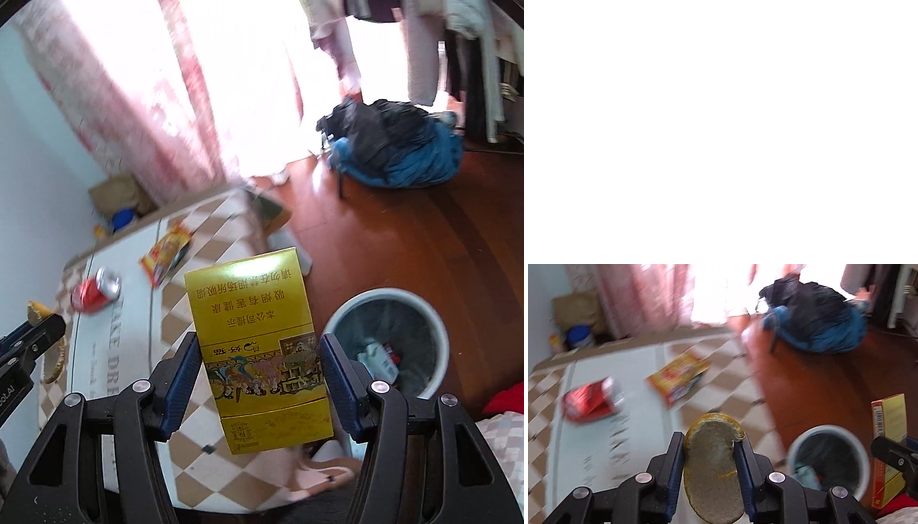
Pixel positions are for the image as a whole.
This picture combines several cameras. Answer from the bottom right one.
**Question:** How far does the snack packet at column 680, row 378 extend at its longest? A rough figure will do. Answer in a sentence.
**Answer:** I'd guess 0.11 meters.

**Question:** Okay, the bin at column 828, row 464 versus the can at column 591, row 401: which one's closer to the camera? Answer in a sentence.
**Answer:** It's the can.

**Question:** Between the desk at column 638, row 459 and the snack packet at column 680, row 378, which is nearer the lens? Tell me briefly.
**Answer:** The desk, by the look of it.

